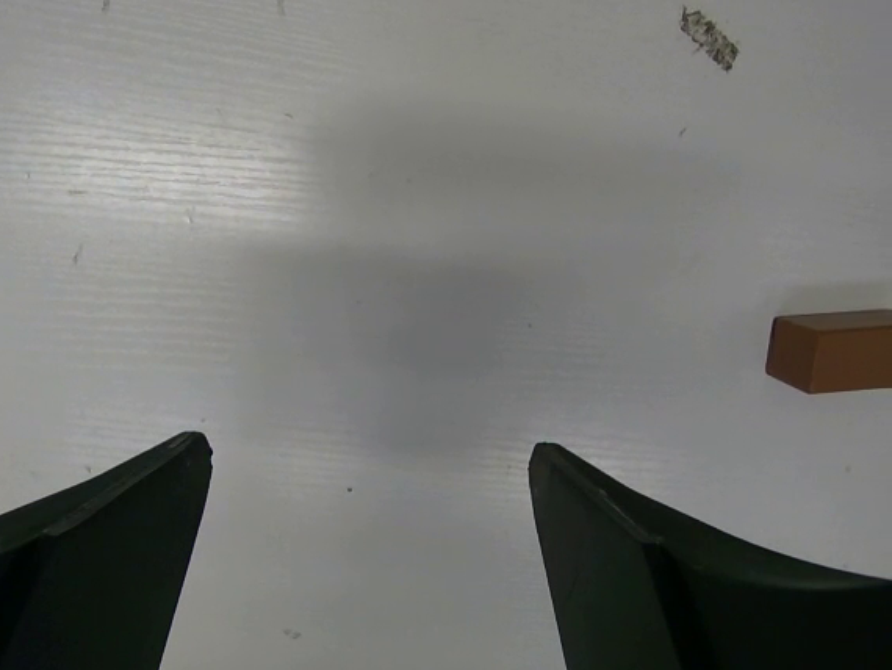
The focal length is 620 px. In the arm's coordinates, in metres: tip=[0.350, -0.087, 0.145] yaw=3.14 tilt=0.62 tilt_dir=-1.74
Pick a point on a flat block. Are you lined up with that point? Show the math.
Flat block: pixel (830, 349)
Spot straight below the gripper: (346, 339)
Error right in the image ≈ 0.212 m
Error up in the image ≈ -0.002 m
Image right, in the arm's axes = (cos(yaw), sin(yaw)) = (cos(3.14), sin(3.14)) = (-1.000, 0.002)
Image up, in the arm's axes = (-sin(yaw), cos(yaw)) = (-0.002, -1.000)
Move = error right · image right + error up · image up = 0.212 · (-1.000, 0.002) + (-0.002) · (-0.002, -1.000) = (-0.212, 0.002) m
Goal = tip + move = (0.350, -0.087) + (-0.212, 0.002) = (0.138, -0.085) m
Length of the move = √((-0.212)² + 0.002²) = 0.212 m
Lined up (within 0.02 m)? 0.212 ≥ 0.02, so no
